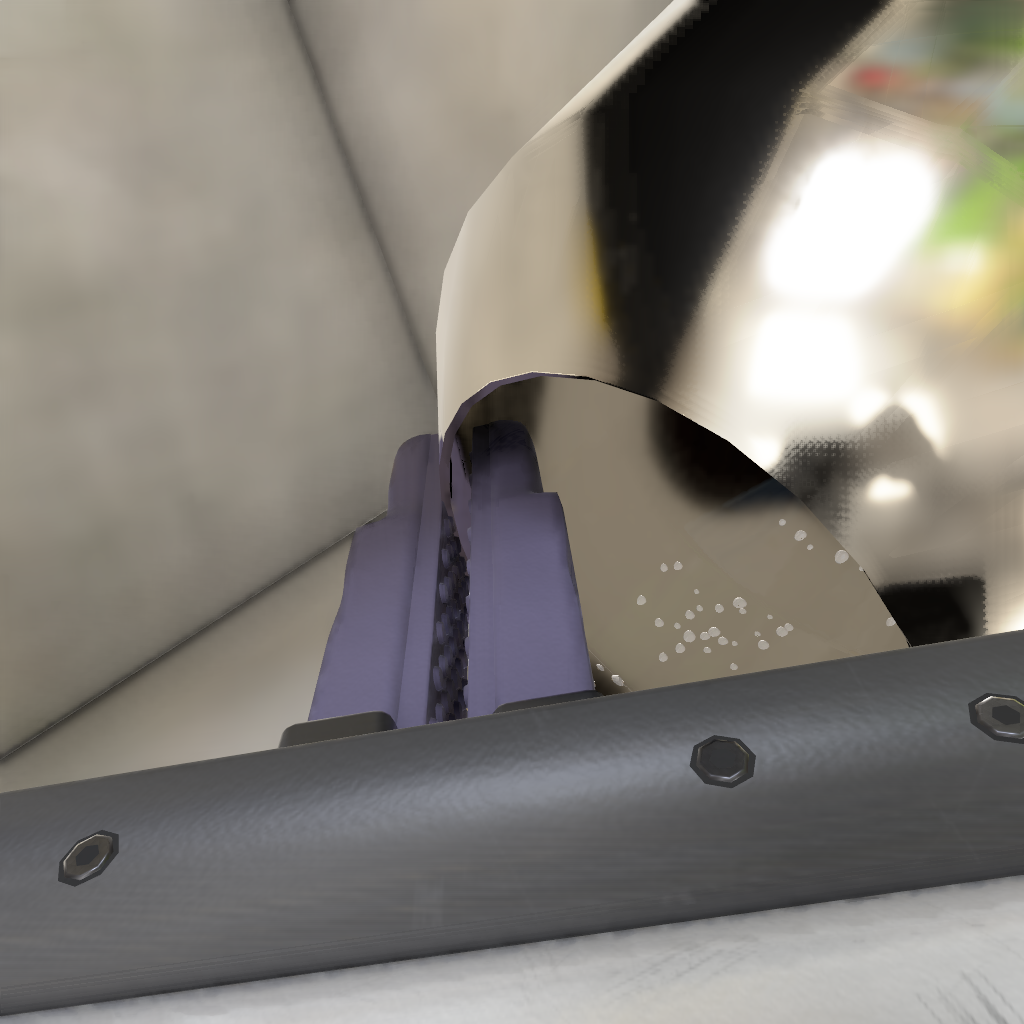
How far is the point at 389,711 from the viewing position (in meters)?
0.09

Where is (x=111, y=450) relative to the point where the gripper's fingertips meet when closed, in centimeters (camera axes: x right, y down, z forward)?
(-15.3, -1.7, 16.0)

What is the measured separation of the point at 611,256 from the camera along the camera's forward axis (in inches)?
3.31

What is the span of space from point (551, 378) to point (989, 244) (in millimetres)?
118

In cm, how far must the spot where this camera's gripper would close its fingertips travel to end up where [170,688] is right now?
21.8

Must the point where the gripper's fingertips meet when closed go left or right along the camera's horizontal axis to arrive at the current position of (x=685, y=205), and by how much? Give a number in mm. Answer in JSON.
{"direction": "right", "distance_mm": 26}

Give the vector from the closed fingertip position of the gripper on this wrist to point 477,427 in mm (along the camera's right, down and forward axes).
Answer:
(1, -8, -7)

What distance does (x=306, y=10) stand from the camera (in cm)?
33.0

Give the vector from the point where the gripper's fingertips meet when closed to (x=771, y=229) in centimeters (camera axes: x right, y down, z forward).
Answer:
(3.3, -1.9, -7.9)

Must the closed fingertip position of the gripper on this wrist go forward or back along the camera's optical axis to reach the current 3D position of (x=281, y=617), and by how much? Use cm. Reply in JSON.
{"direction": "forward", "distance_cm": 18.2}

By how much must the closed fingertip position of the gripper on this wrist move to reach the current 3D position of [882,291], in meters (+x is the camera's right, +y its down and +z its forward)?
(0.041, -0.012, -0.083)

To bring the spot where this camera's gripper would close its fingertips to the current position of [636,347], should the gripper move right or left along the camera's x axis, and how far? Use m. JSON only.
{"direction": "right", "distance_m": 0.021}

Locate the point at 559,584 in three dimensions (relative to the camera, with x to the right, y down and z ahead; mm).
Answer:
(6, 9, 100)

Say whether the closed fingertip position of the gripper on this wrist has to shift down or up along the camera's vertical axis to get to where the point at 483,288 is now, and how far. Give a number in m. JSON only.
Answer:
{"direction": "up", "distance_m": 0.022}

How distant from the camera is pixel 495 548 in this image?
110 millimetres

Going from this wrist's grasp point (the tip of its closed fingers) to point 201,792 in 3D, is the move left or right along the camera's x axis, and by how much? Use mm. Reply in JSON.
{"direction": "left", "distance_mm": 18}

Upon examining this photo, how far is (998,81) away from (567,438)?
0.398 ft

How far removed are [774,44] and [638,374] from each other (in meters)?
0.04

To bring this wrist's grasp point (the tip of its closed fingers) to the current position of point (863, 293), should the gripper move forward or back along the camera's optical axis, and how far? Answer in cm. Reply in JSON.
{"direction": "back", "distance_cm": 8.3}

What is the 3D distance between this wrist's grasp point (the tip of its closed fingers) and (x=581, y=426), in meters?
0.05
